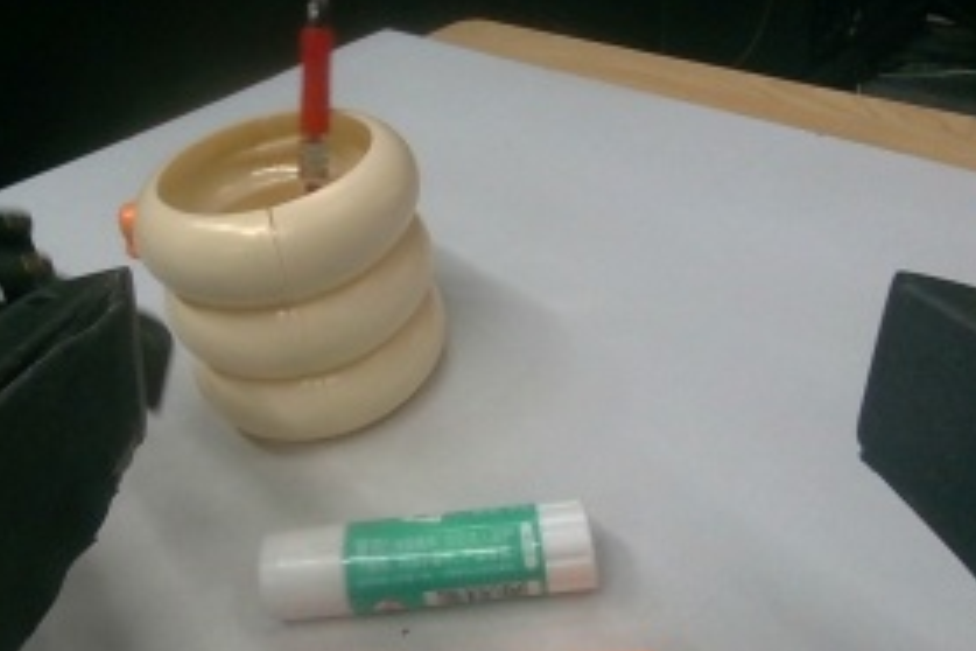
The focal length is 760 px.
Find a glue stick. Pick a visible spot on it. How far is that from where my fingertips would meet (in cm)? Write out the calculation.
Where the fingertips would meet: pixel (482, 302), depth ≈ 11.2 cm
Glue stick: pixel (463, 558), depth ≈ 21.2 cm
Forward = object depth - fingertip depth = 21.2 - 11.2 = 10.0 cm
Right of the fingertips ≈ 0.3 cm
Down from the fingertips ≈ 7.7 cm
Straight-line distance = sqrt(forward^2 + right^2 + down^2) = sqrt(10.0^2 + 0.3^2 + 7.7^2) = 12.6 cm
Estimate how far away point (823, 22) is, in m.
1.58
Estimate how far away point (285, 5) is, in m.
1.15
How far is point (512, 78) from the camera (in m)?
0.55
